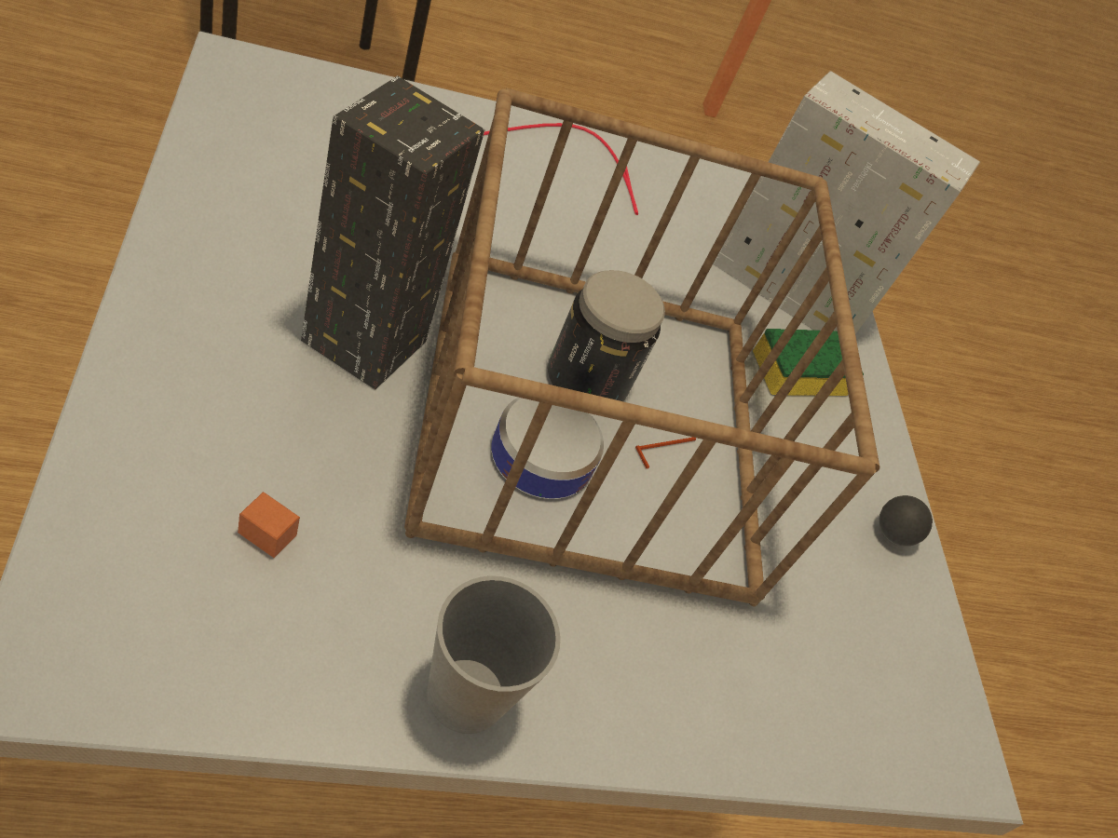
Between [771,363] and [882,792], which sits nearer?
[882,792]

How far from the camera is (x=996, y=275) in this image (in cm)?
278.9

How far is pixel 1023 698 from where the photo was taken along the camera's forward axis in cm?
193.3

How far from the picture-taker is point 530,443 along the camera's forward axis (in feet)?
2.174

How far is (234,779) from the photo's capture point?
4.763 ft

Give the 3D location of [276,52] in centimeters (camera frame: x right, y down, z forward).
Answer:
(-28.9, -37.5, 106.2)

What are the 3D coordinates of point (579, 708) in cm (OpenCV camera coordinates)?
(1.4, 19.8, 71.0)

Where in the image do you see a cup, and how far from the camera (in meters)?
[490,650], 0.693 meters

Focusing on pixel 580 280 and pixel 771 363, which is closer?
pixel 771 363

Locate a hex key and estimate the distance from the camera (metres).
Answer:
(660, 444), 0.875 metres

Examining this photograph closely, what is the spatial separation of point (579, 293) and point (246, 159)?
1.148 ft

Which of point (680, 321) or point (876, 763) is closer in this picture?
point (876, 763)

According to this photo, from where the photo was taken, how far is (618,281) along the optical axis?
837 millimetres

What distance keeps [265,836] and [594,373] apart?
94.1 cm

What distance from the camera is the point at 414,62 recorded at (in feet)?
7.313

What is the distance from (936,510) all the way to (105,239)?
175.2 centimetres

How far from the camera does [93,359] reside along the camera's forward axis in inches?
30.37

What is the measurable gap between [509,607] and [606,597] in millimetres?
129

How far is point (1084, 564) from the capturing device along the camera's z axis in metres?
2.200
